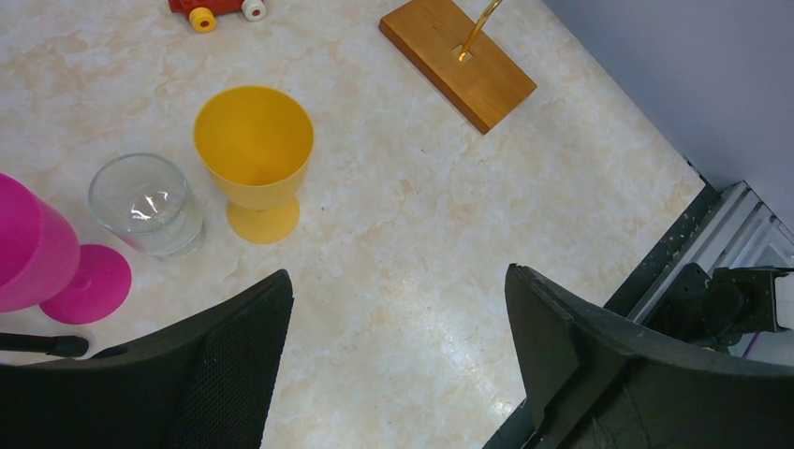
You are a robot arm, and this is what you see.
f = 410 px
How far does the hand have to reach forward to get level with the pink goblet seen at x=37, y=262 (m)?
0.052
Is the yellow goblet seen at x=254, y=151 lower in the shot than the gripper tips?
no
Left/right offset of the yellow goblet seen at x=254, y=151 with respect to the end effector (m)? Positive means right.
-0.135
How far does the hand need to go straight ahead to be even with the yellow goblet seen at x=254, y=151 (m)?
0.203
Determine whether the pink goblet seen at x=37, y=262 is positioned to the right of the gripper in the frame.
no
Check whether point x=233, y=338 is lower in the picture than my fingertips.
yes
